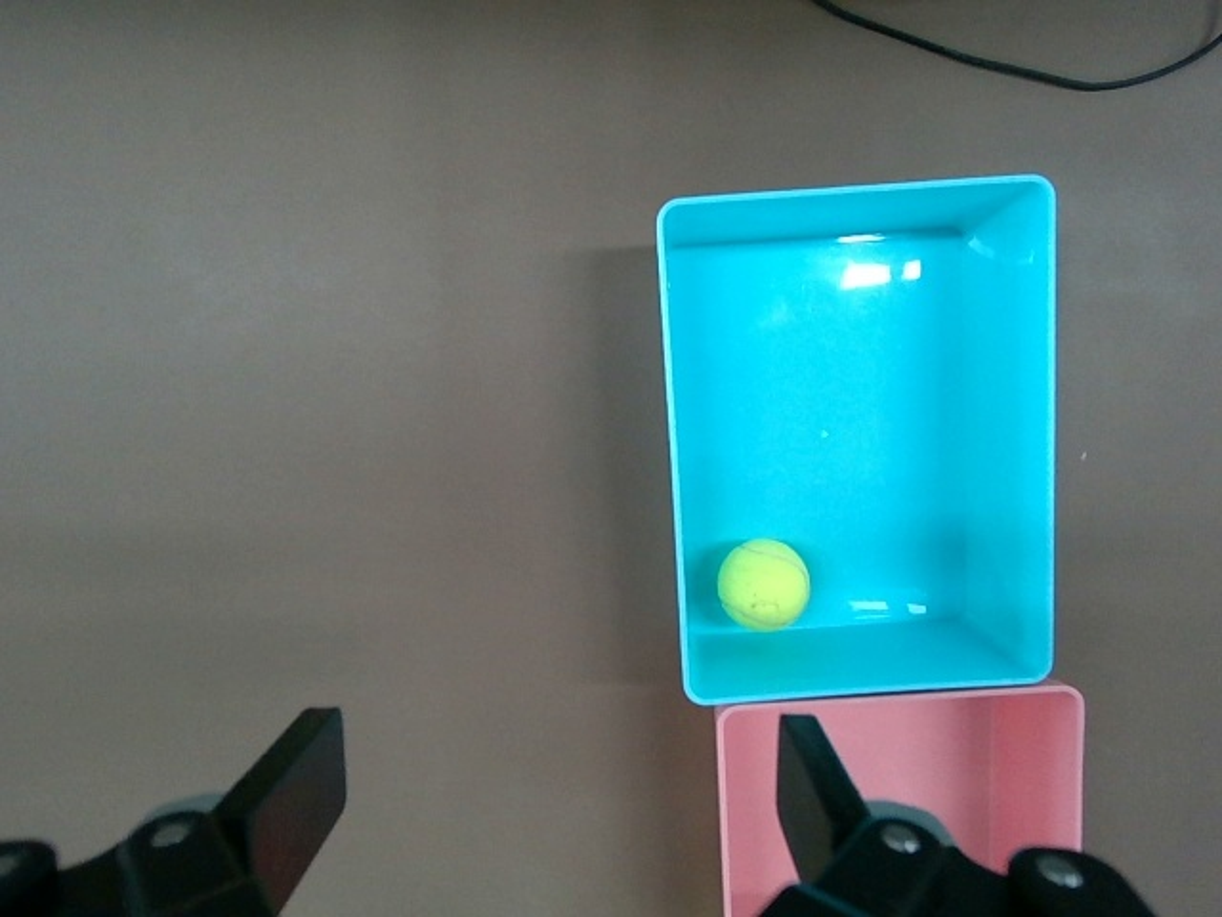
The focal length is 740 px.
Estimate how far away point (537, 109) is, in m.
0.536
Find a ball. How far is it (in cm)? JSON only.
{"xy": [762, 583], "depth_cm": 51.1}
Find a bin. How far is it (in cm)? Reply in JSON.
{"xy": [1012, 383], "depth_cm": 49.3}
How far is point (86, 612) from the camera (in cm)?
57.8
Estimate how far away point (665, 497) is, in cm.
56.7
